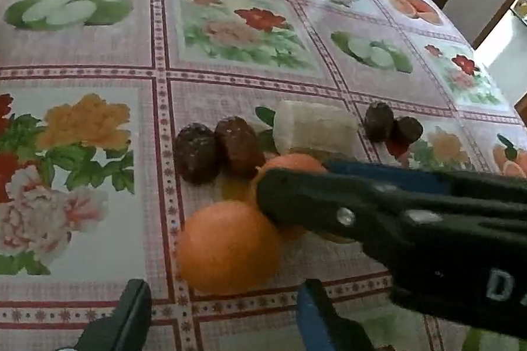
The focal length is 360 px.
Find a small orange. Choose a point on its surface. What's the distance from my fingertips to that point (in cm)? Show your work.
Where the fingertips would meet: at (222, 288), depth: about 13.1 cm
Small orange: at (226, 246), depth: about 11.5 cm
Forward = object depth - fingertip depth = 11.5 - 13.1 = -1.6 cm
Right of the fingertips: about 0.1 cm
Down from the fingertips: about -1.8 cm
Straight-line distance = sqrt(forward^2 + right^2 + down^2) = sqrt((-1.6)^2 + 0.1^2 + (-1.8)^2) = 2.4 cm
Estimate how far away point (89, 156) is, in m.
0.148
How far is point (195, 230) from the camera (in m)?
0.119
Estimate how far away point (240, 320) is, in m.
0.131
